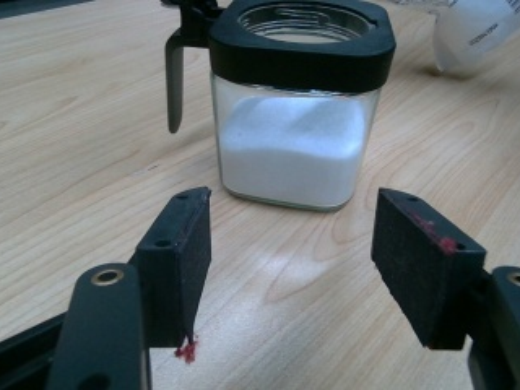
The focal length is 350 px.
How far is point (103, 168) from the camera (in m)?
0.21
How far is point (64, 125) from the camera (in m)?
0.24
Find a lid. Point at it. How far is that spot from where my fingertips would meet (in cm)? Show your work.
Where the fingertips would meet: at (288, 218), depth: about 11.4 cm
Lid: at (307, 44), depth: about 13.0 cm
Forward = object depth - fingertip depth = 13.0 - 11.4 = 1.6 cm
Right of the fingertips: about 0.9 cm
Down from the fingertips: about -6.3 cm
Distance = sqrt(forward^2 + right^2 + down^2) = sqrt(1.6^2 + 0.9^2 + (-6.3)^2) = 6.6 cm
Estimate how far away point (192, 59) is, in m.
0.32
